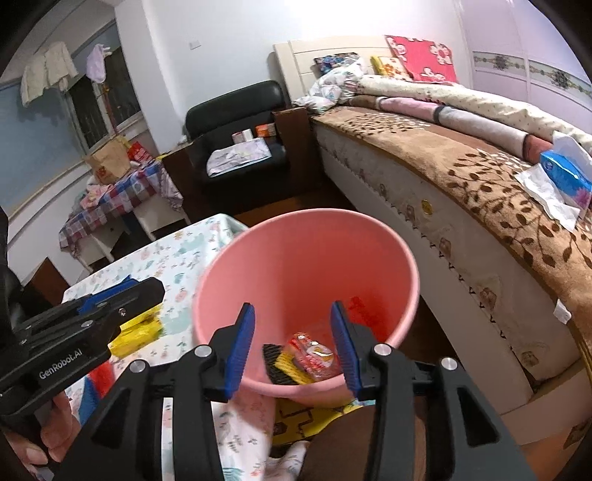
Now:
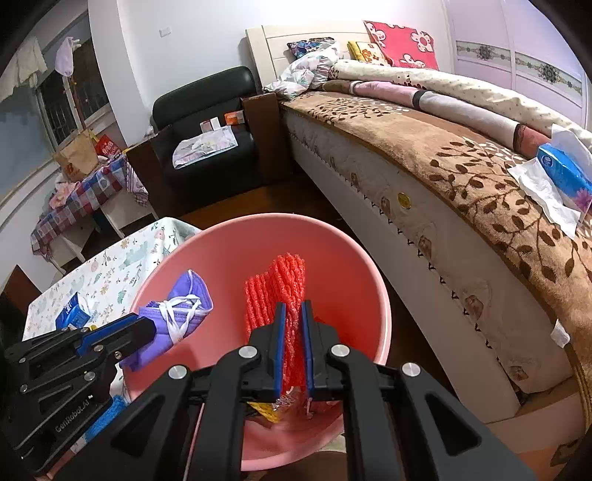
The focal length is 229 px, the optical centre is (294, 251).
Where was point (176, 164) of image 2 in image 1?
[210, 172]
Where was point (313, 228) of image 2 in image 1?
[356, 221]
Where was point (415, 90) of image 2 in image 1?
[435, 105]
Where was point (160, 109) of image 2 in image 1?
[193, 119]
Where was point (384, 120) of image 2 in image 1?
[408, 134]
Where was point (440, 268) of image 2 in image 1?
[458, 266]
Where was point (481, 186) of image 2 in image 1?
[490, 190]
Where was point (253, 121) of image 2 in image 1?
[284, 133]
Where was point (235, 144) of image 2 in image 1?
[268, 155]
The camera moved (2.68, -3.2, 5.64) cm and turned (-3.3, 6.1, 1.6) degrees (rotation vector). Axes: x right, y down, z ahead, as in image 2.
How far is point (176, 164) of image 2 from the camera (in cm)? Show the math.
Match in image 1: (210, 172)
Lens distortion: too large to triangulate
Depth by eye ~ 103.8 cm
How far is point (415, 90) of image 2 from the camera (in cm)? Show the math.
Match in image 1: (435, 105)
Lens distortion: too large to triangulate
Depth by eye ~ 50.1 cm
